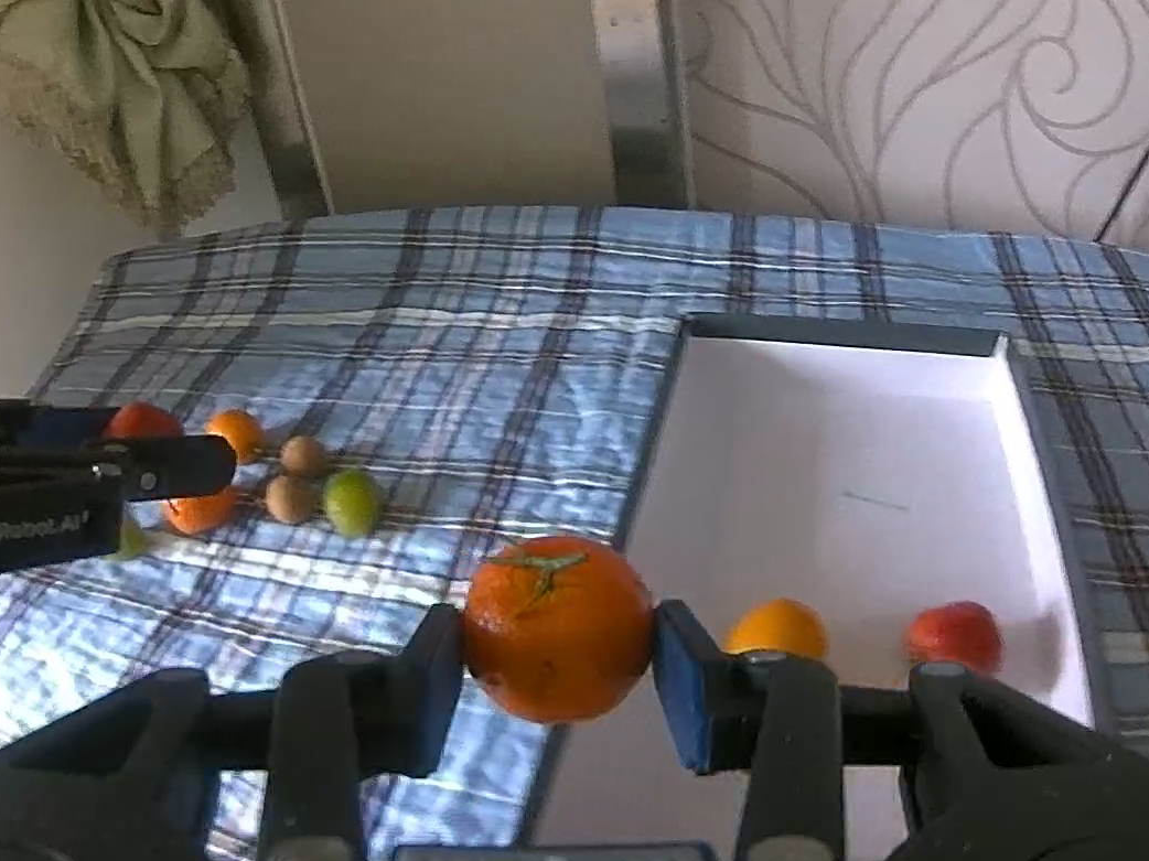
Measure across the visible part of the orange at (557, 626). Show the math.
Actual size ≈ 3.3 cm
Endpoints: (557, 536), (557, 722)
Apparent size = 722 − 536 = 186 px
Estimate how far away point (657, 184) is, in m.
0.654
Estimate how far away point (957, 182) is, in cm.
63.0
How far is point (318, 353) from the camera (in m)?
0.529
